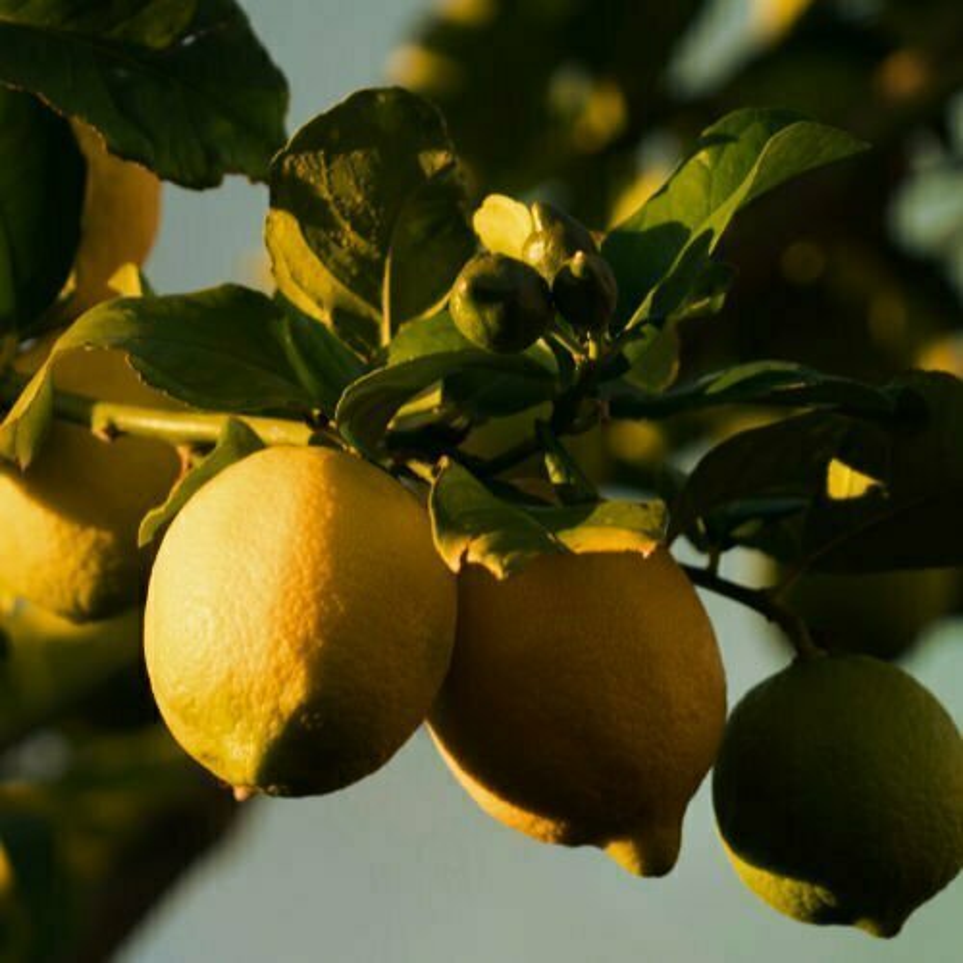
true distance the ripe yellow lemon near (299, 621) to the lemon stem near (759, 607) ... 15.5 cm.
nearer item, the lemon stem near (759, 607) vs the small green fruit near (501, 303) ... The small green fruit.
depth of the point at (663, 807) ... 67.2 cm.
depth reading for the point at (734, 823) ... 69.6 cm.
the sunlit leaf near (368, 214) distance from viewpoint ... 70.9 cm.
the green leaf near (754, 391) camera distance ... 67.5 cm.
